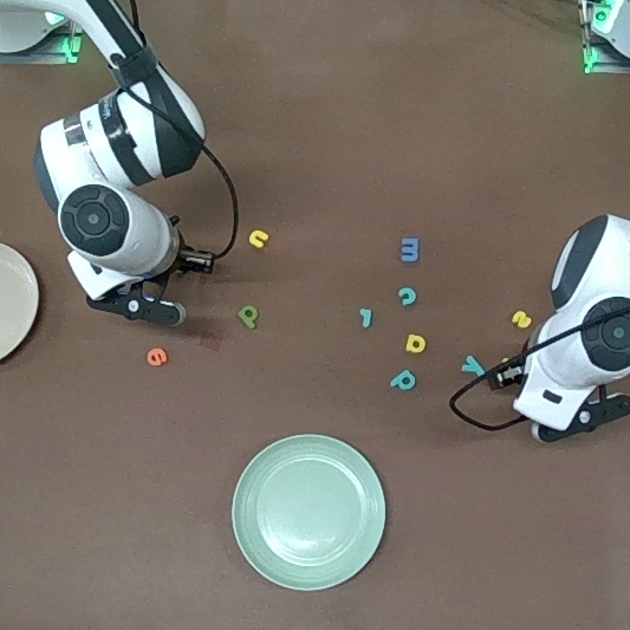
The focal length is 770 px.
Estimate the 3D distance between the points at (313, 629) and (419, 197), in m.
0.635
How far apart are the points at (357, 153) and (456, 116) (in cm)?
17.3
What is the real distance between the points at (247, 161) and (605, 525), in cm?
74.0
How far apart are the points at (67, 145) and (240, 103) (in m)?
0.489
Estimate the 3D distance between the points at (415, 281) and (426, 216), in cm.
10.8
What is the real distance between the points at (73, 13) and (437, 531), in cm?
75.0
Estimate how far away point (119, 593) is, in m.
0.999
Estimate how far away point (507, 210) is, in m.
1.176
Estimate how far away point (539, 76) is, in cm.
125.5
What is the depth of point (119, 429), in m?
1.067
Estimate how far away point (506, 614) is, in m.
0.994
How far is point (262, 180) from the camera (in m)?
1.195
